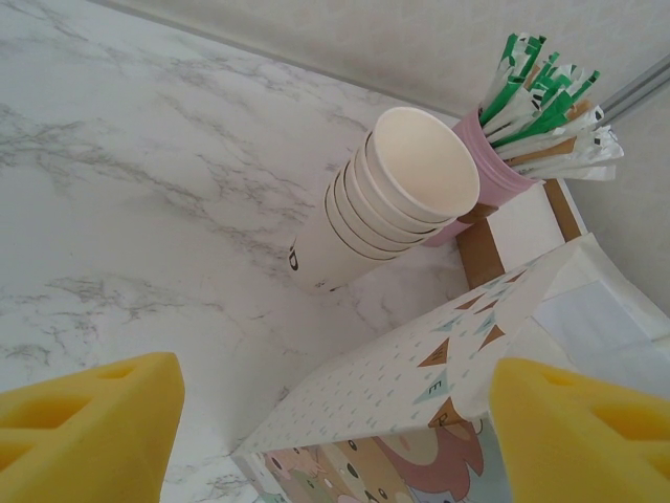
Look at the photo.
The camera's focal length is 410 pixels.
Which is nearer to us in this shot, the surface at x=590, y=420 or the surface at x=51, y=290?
surface at x=590, y=420

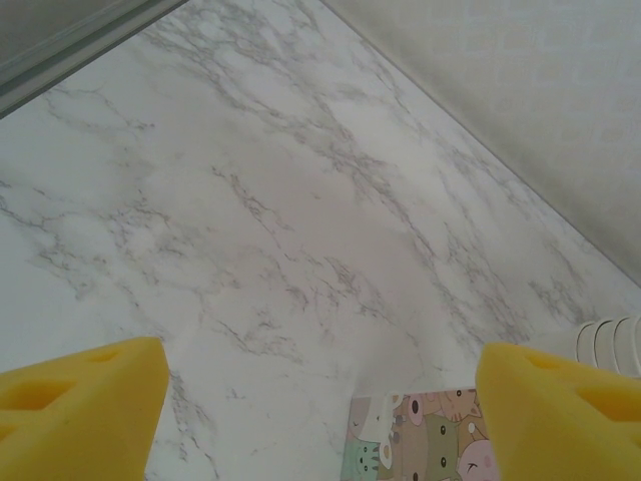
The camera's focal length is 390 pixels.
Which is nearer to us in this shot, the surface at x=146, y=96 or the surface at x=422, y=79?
surface at x=146, y=96

